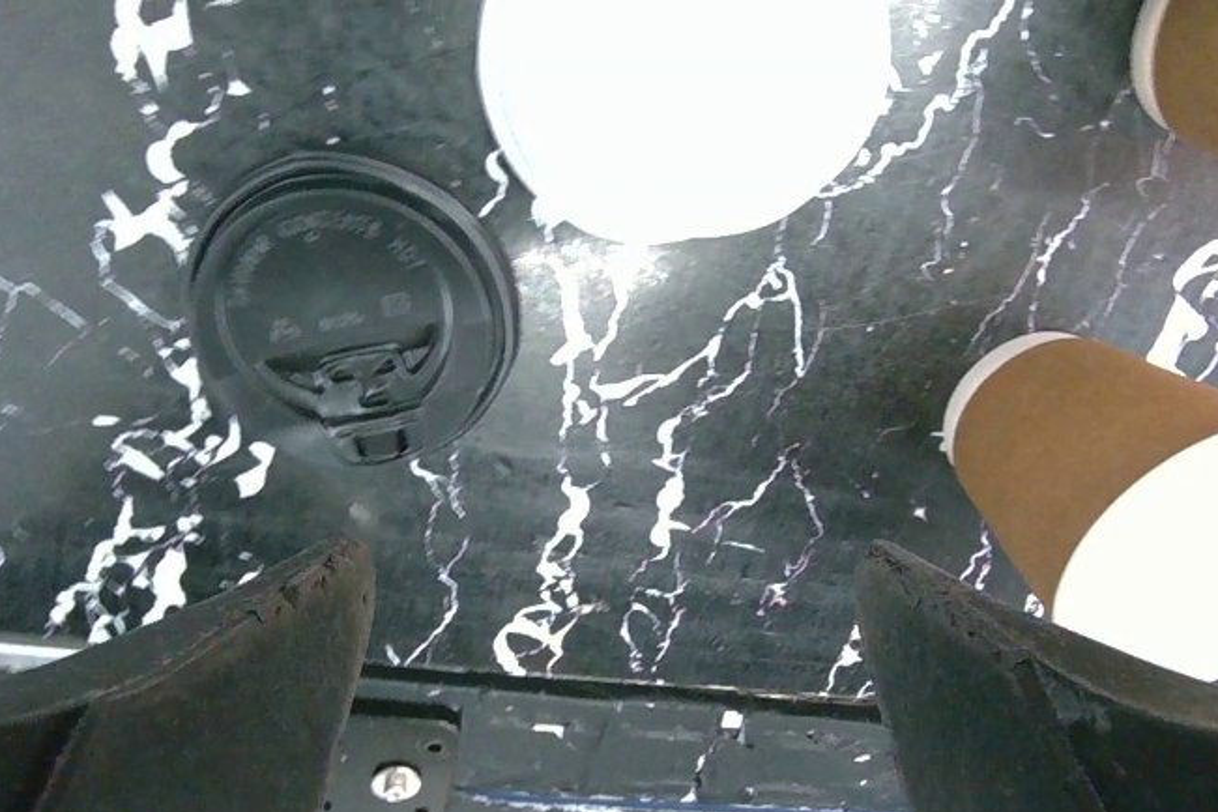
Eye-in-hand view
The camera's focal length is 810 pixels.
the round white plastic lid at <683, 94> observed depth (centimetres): 20.4
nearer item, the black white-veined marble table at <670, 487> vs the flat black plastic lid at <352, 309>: flat black plastic lid
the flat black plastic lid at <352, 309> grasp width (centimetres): 8.7
